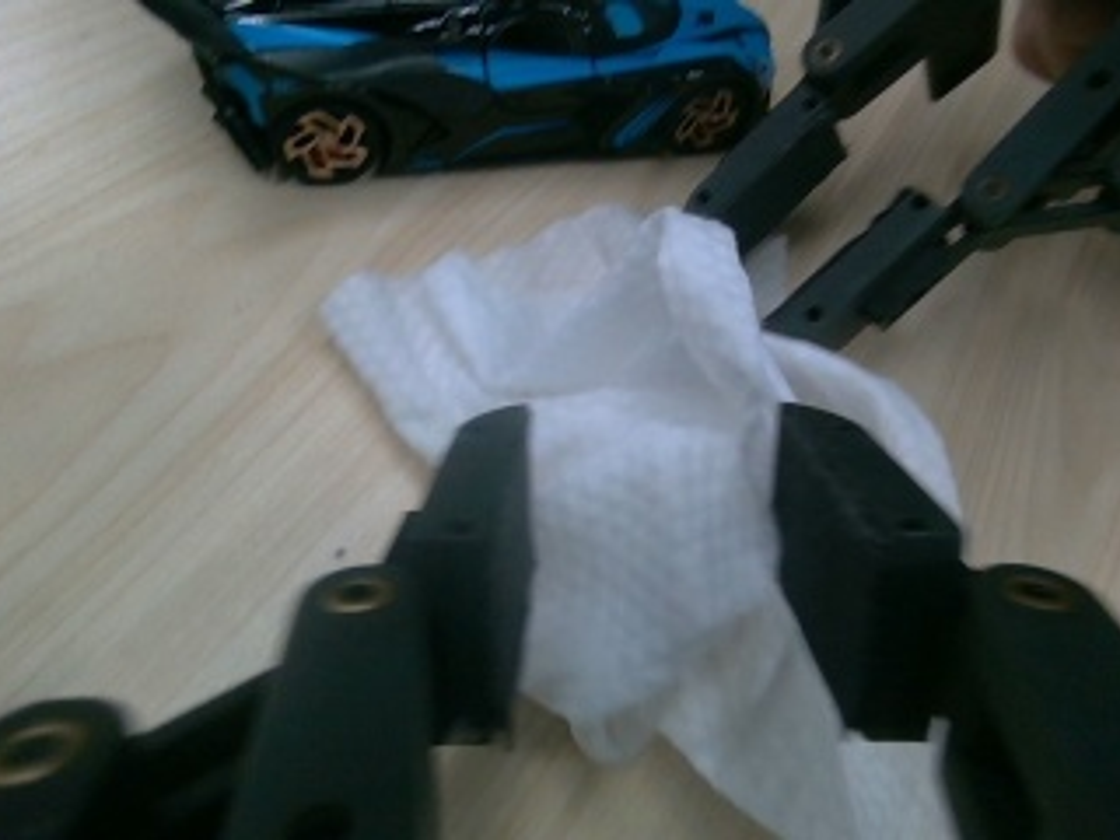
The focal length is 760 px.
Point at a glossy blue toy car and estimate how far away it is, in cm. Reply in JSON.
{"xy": [355, 85], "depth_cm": 14.7}
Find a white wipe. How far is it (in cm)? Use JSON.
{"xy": [460, 358], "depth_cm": 13.9}
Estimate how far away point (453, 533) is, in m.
0.072
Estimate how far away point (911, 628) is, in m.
0.072
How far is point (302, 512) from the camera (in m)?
0.128
